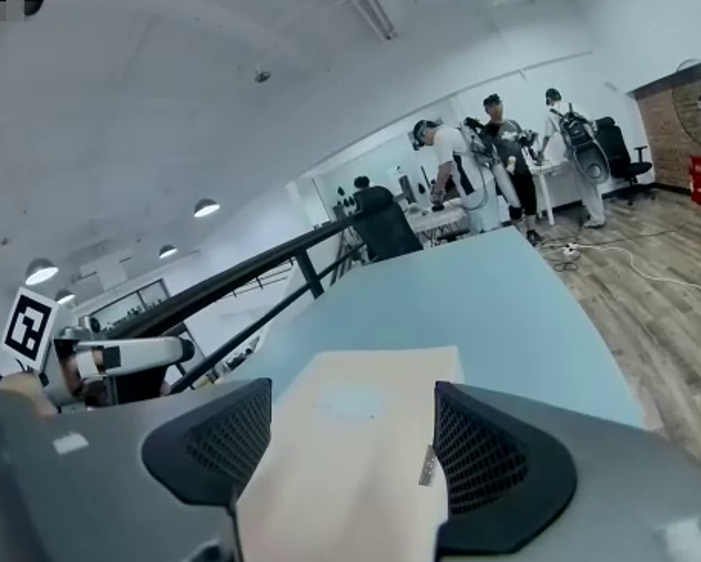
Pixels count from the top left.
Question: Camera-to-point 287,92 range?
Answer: 3.28 meters

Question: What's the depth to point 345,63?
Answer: 2.85 meters

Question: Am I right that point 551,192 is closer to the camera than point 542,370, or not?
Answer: nope

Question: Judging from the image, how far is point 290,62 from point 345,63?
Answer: 0.89 meters

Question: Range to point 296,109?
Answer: 3.49 meters

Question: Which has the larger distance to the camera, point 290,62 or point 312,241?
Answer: point 290,62

